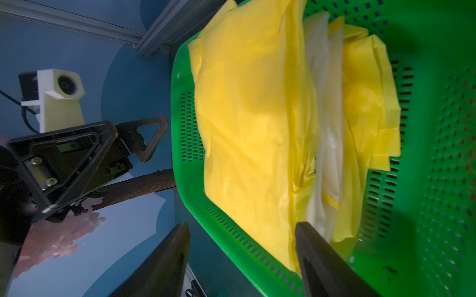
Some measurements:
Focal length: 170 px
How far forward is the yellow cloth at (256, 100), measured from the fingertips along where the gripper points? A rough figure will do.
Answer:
8 cm.
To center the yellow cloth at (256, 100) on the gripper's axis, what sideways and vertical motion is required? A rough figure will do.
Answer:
Right 2 cm, up 6 cm.
